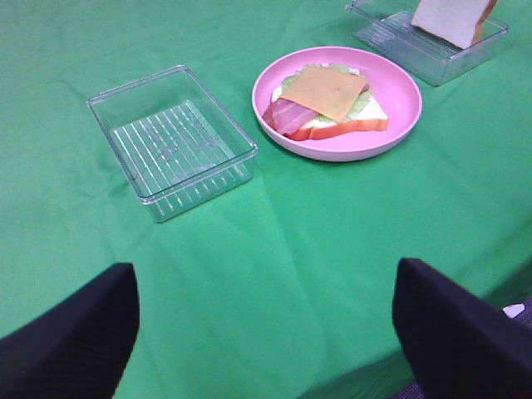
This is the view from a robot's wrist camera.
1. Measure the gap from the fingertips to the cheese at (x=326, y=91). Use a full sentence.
The Euclidean distance from the gripper fingertips to the cheese at (x=326, y=91) is 43.6 centimeters.
